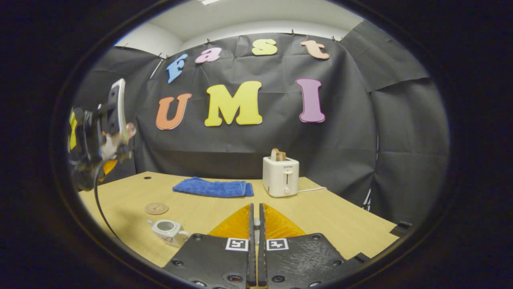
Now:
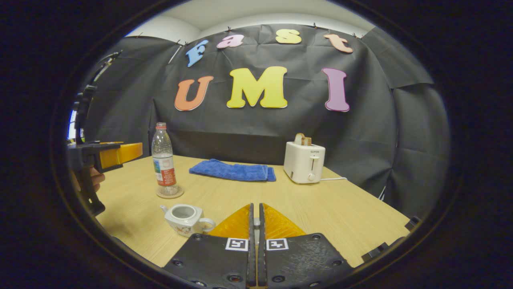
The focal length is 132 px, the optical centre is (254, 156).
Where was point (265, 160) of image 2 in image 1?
[243, 176]
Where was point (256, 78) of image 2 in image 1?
[232, 95]
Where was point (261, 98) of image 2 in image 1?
[237, 115]
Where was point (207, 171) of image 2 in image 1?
[188, 189]
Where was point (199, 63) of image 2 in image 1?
[179, 79]
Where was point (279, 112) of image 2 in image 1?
[255, 128]
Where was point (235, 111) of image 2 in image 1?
[213, 129]
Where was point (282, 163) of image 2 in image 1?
[261, 177]
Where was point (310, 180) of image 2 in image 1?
[286, 193]
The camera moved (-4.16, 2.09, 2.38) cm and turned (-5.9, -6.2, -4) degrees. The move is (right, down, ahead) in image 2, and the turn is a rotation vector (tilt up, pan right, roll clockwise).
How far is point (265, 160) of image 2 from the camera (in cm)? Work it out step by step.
Match in image 1: (243, 176)
Lens distortion: small
Without the rotation = (243, 176) rotated by (5.9, 6.2, 4) degrees = (256, 162)
Shift in x = 256 - 265 = -9 px, too small to triangulate
Depth ≈ 76.1 cm
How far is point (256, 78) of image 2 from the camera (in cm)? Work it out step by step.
Match in image 1: (232, 95)
Lens distortion: too large to triangulate
Depth ≈ 66.5 cm
